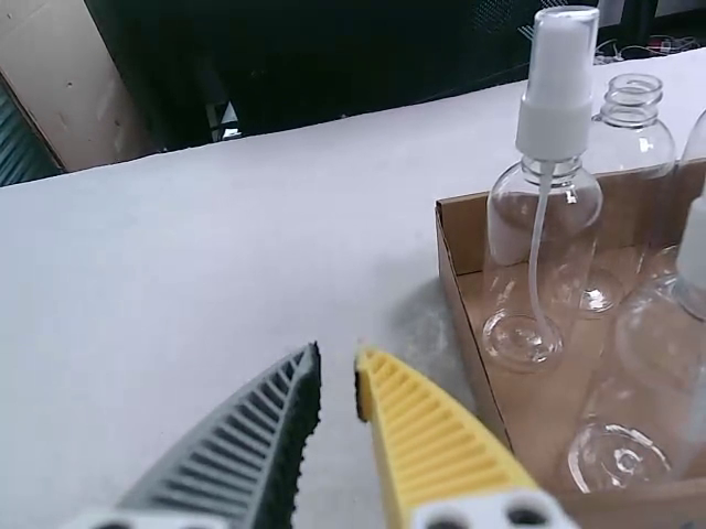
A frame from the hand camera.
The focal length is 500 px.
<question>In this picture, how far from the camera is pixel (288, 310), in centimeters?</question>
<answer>Around 35.7 cm</answer>
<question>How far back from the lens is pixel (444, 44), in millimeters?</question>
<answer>Around 680 mm</answer>
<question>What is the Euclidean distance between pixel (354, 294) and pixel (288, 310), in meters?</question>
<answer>Around 0.049 m</answer>
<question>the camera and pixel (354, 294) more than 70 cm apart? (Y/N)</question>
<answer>N</answer>
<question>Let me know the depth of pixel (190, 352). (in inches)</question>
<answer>Around 13.4 in</answer>
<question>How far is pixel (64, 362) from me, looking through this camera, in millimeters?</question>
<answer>Around 352 mm</answer>
